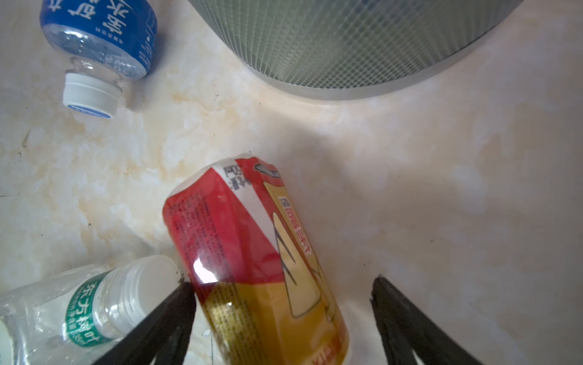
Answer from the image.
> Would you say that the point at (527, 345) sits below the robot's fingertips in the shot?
yes
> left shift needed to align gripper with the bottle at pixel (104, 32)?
yes
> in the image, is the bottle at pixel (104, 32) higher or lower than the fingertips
higher
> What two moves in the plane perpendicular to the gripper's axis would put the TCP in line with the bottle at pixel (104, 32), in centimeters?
left 11.8, up 10.5
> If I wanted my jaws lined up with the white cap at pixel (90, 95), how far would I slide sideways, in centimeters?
left 13.6
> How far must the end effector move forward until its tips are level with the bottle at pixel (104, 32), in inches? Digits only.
4.0
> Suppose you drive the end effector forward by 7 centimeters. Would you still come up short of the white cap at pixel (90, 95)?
yes
